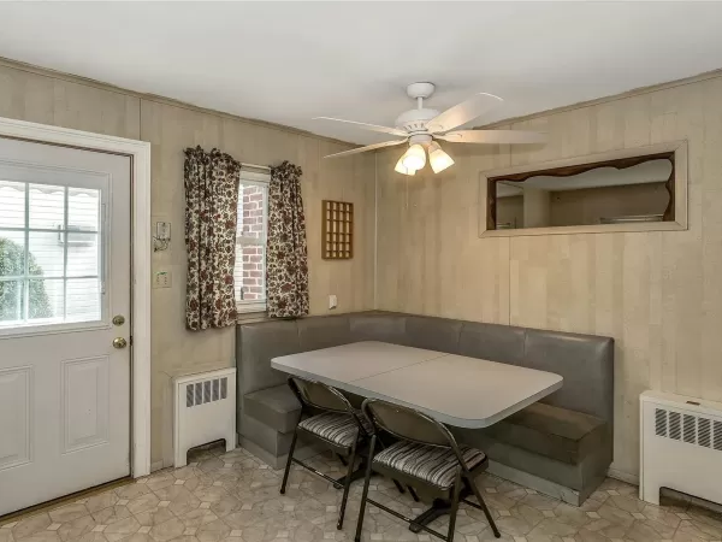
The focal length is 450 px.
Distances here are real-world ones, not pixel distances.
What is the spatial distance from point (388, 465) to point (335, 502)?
25.4 inches

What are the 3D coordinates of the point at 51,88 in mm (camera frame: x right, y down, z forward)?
(-1773, -1042, 2468)

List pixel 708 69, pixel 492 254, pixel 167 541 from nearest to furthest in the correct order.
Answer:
pixel 167 541 → pixel 708 69 → pixel 492 254

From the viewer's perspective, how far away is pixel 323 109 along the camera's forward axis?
3209mm

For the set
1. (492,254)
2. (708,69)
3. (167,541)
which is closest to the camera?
(167,541)

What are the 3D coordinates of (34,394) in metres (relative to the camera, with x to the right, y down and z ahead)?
(-1.86, 0.70, 2.44)

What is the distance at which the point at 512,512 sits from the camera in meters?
2.61

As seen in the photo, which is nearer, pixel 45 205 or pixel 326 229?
pixel 45 205

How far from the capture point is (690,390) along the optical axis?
2.80 metres

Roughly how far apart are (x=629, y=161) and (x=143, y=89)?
3.11 meters

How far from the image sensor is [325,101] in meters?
3.05

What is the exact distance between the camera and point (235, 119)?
335 cm

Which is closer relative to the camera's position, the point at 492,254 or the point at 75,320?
the point at 75,320

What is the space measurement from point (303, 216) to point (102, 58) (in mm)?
1857

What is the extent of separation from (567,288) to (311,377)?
1.90m

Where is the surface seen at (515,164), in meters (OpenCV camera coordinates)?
(1.15, -0.80, 3.48)

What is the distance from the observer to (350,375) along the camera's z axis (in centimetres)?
256

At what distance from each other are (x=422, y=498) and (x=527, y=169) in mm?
2356

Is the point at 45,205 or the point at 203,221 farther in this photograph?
the point at 203,221

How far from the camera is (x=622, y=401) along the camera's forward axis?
3.02m

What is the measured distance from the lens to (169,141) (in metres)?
2.98

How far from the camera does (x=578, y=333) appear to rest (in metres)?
3.20

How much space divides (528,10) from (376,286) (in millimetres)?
2888
